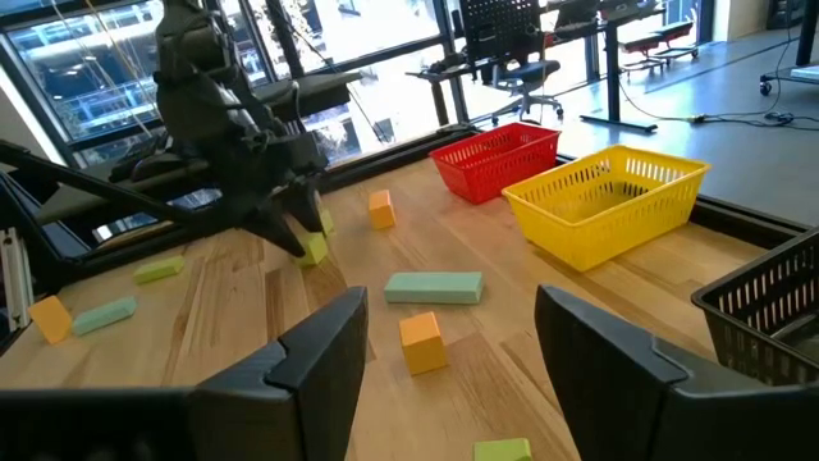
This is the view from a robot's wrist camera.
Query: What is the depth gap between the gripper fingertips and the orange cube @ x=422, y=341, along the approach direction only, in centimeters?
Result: 15.2
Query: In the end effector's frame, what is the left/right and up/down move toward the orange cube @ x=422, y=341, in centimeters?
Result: 0.7 to the left, 11.9 down
